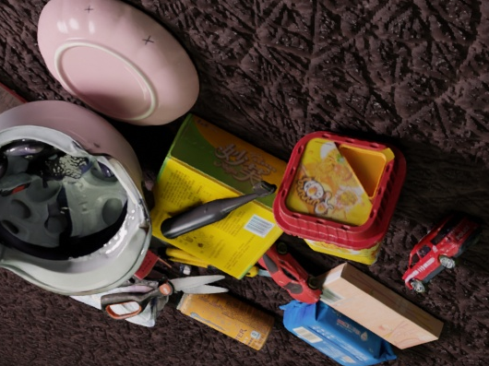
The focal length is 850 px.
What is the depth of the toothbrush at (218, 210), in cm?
93.4
